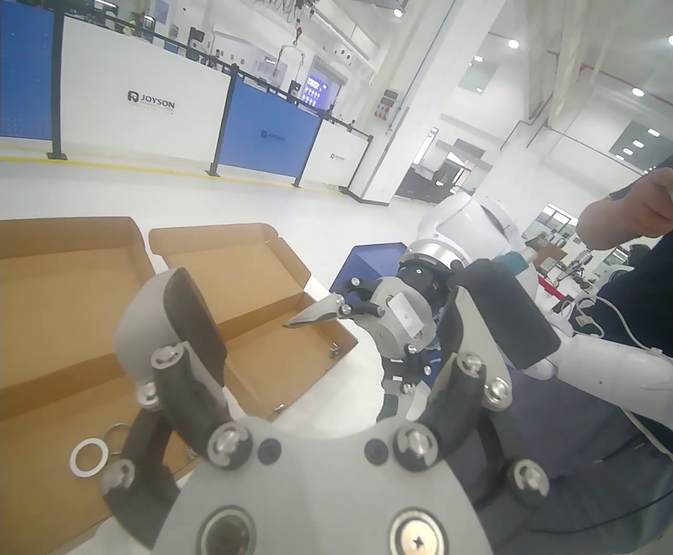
Query: Of pixel (105, 178) and pixel (562, 499), which sits deeper in the scene? Reply in plain English.
Result: Between pixel (105, 178) and pixel (562, 499), the greater distance from the camera belongs to pixel (105, 178).
Query: Say the depth of pixel (283, 340). Measure in cm. No need to be exact. Reply in plain English.
Result: Pixel (283, 340) is at a depth of 65cm.
Query: Pixel (118, 62) or pixel (504, 419), which one's closer? Reply in plain English.
Result: Of the two, pixel (504, 419) and pixel (118, 62), the one nearest the camera is pixel (504, 419).
Query: Can you see whether pixel (323, 222) or pixel (551, 59) is farther from the camera? Reply in plain English.
Result: Between pixel (551, 59) and pixel (323, 222), the one that lies farther from the camera is pixel (551, 59).
